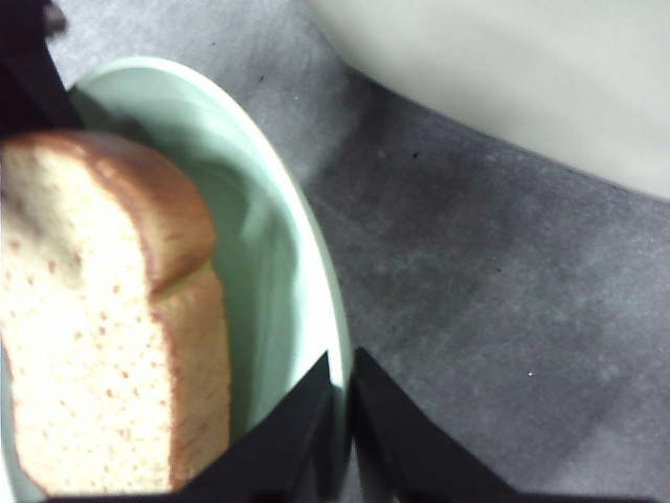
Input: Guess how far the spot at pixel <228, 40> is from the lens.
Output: Approximately 382 mm.
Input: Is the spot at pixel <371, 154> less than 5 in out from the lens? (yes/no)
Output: No
